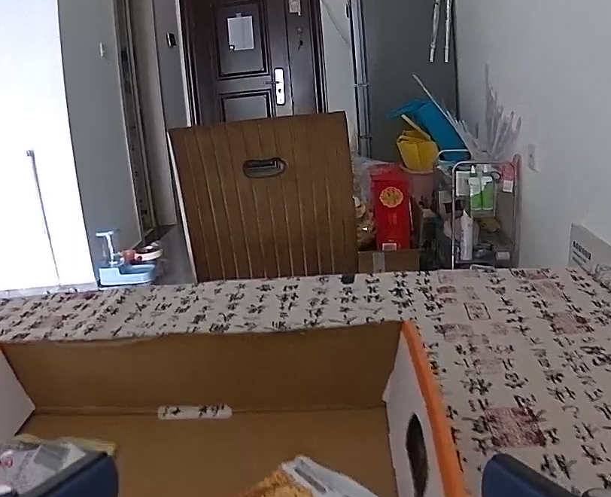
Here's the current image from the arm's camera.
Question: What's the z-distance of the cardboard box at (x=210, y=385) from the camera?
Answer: approx. 0.397 m

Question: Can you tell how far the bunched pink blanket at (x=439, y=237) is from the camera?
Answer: no bunched pink blanket in this image

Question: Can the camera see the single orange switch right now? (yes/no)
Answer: no

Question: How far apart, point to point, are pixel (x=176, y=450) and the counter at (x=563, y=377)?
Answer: approx. 0.307 m

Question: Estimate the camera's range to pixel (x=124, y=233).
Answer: approx. 3.274 m

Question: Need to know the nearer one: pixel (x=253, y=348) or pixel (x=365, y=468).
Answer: pixel (x=365, y=468)

